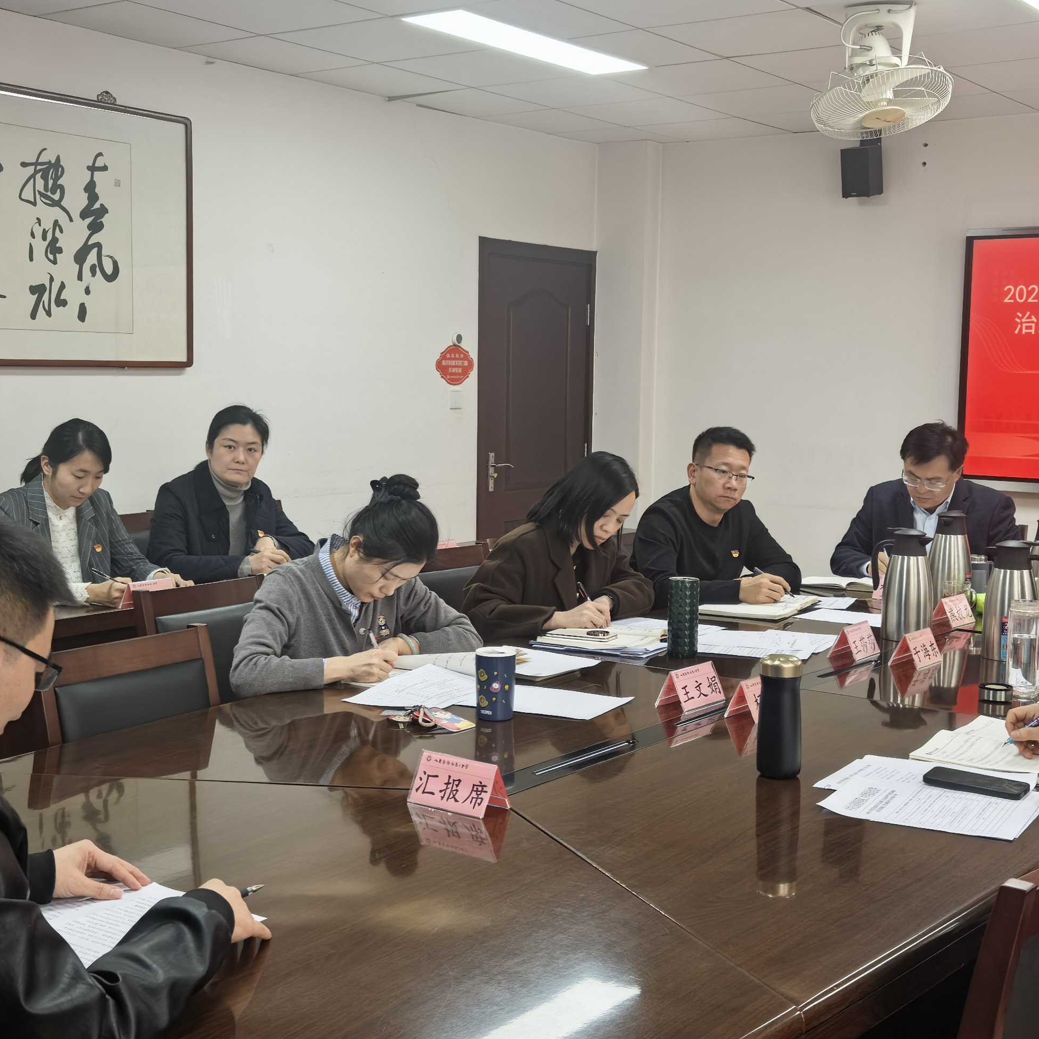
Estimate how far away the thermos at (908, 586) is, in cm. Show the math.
Edges: (903, 528), (907, 633)
True size across the view ≈ 26.7 cm
Apparent size = √((907 - 903)² + (633 - 528)²) = 105 px
Focal length ≈ 1520 px
Distance from the camera = focal length × true size / apparent size = 1520 × 26.7 / 105 = 386.5 cm
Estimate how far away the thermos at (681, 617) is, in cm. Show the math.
Edges: (684, 576), (682, 659)
True size across the view ≈ 19.6 cm
Apparent size = √((684 - 682)² + (659 - 576)²) = 83 px
Distance from the camera = focal length × true size / apparent size = 1520 × 19.6 / 83 = 358.9 cm
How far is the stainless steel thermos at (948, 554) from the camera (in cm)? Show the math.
Edges: (945, 508), (952, 595)
True size across the view ≈ 24.7 cm
Apparent size = √((952 - 945)² + (595 - 508)²) = 87 px
Distance from the camera = focal length × true size / apparent size = 1520 × 24.7 / 87 = 431.5 cm
